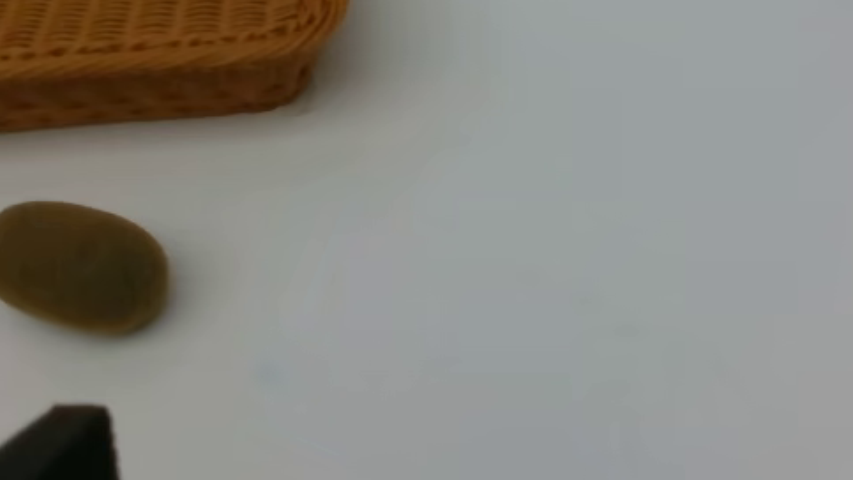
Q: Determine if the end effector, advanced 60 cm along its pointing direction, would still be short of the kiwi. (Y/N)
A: N
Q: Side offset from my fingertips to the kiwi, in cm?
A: 15.7 cm left
